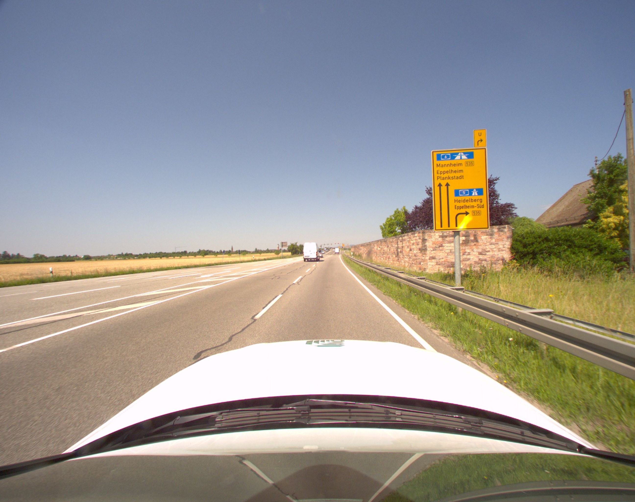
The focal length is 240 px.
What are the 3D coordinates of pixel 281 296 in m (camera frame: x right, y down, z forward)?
(-1.35, 1.55, 7.89)

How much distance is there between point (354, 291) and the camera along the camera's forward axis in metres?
8.79

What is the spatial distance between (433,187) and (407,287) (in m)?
3.80

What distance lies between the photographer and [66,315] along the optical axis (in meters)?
5.82

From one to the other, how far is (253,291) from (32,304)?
251 inches

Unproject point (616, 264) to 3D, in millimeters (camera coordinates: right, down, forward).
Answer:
(12558, 639, 10131)

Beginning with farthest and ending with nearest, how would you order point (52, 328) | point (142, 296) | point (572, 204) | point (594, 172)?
point (572, 204)
point (594, 172)
point (142, 296)
point (52, 328)

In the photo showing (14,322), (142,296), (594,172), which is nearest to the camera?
(14,322)

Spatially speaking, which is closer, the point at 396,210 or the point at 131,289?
the point at 131,289

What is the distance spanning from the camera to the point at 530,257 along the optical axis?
434 inches

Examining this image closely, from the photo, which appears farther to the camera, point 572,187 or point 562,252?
point 572,187

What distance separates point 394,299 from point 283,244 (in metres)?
72.6

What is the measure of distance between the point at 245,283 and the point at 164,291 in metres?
3.21

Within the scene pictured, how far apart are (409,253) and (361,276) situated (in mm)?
3372

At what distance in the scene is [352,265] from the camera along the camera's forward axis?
22753 mm

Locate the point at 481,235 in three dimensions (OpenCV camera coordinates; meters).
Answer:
(7.86, -0.67, 11.74)

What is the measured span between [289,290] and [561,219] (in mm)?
24695

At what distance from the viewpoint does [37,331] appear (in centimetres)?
461

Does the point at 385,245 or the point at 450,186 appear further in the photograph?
the point at 385,245

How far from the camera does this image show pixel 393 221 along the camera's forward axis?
2159 cm

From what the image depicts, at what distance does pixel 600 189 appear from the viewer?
48.4 ft

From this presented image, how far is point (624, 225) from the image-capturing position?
10.4m

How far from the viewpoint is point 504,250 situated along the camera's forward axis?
11476mm
